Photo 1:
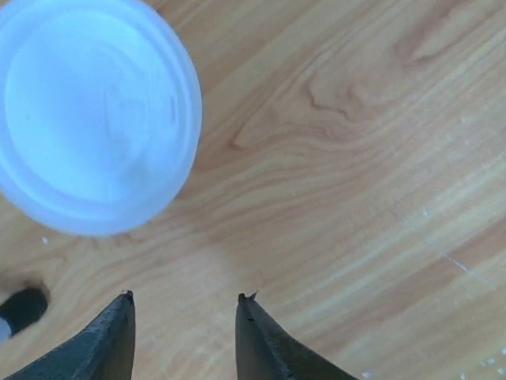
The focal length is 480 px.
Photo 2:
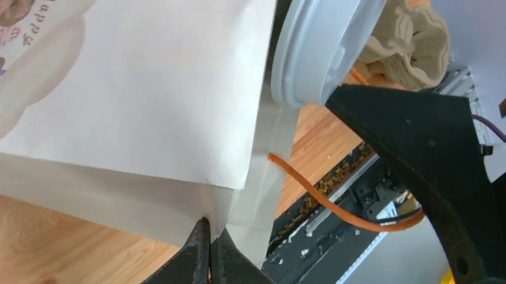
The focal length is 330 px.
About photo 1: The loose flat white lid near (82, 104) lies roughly 93 mm from the fingertips.
